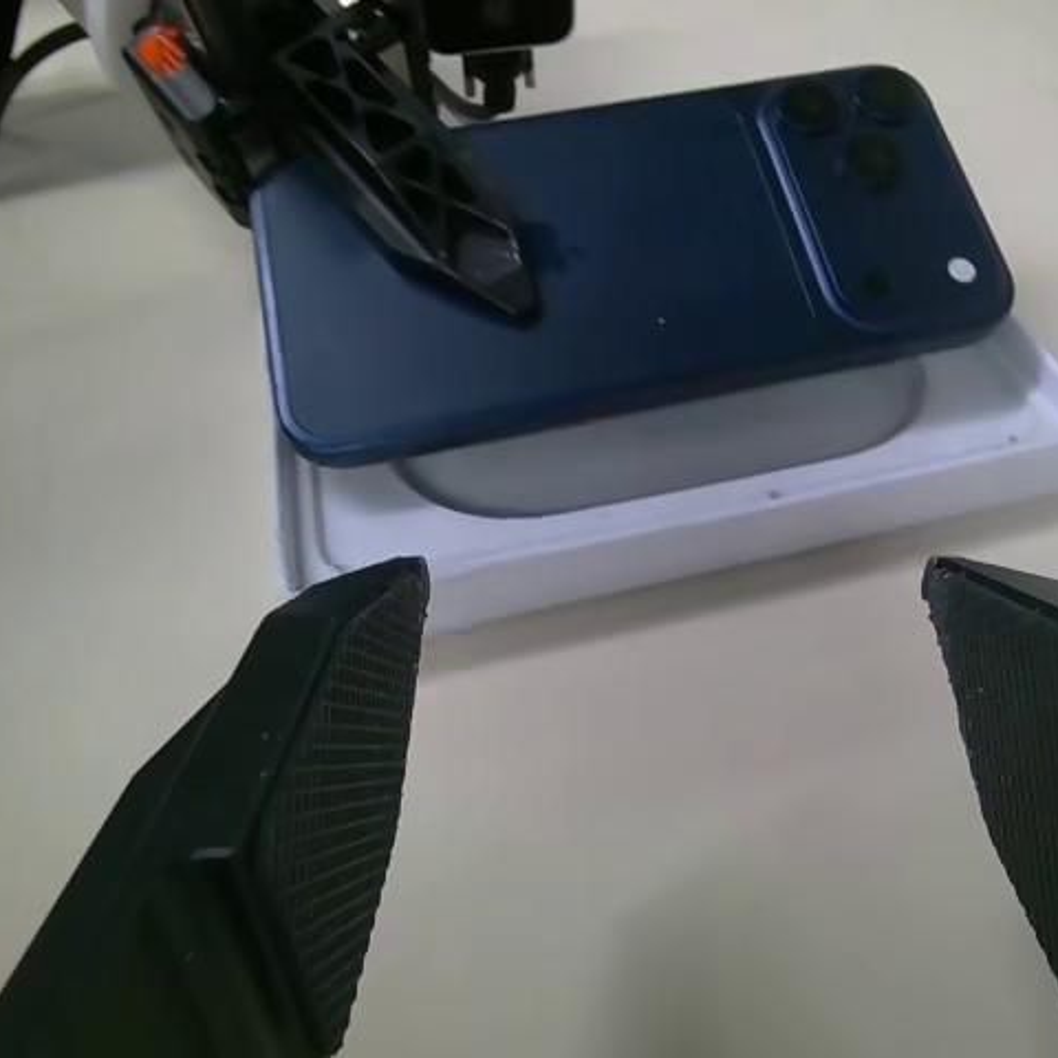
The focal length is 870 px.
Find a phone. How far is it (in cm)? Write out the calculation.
Location: (724, 241)
Edges: (266, 326), (969, 186)
Size in pixels = √((969 - 266)² + (326 - 186)²) = 717 px
True size ≈ 15.4 cm
Distance from the camera = focal length · true size / size in pixels = 870 · 15.4 / 717 = 18.7 cm
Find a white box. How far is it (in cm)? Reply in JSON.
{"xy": [1001, 428], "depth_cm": 19.9}
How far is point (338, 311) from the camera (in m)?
0.173
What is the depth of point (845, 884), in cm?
13.1
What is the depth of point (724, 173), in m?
0.190
